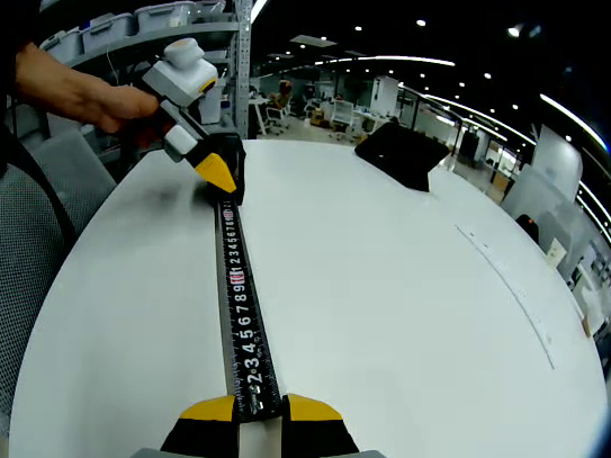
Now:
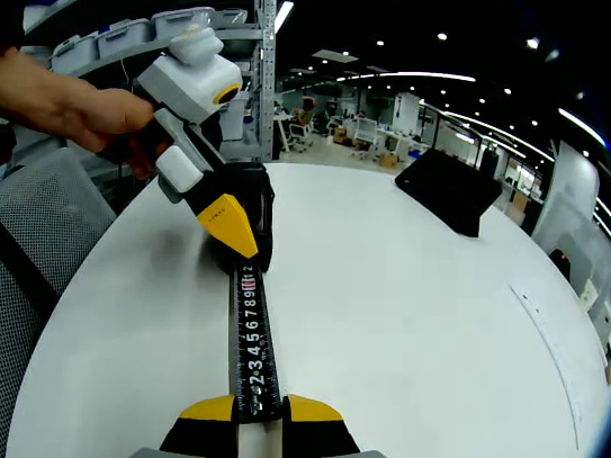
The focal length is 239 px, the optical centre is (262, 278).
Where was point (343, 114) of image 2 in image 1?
[321, 97]
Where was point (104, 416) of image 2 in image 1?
[122, 296]
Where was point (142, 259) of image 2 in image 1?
[146, 206]
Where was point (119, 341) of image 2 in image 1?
[134, 252]
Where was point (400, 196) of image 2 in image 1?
[358, 162]
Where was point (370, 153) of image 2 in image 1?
[347, 134]
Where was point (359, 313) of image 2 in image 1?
[308, 227]
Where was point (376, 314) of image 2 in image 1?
[322, 228]
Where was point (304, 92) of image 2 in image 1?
[281, 76]
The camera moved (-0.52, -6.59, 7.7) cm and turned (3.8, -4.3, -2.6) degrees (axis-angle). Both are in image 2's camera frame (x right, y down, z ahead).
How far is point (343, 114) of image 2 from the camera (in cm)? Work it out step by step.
Match in image 1: (321, 97)
Lens distortion: too large to triangulate
Estimated depth ≈ 427.1 cm
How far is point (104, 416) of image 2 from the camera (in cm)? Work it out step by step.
Match in image 1: (122, 296)
Lens distortion: too large to triangulate
Estimated depth ≈ 10.9 cm
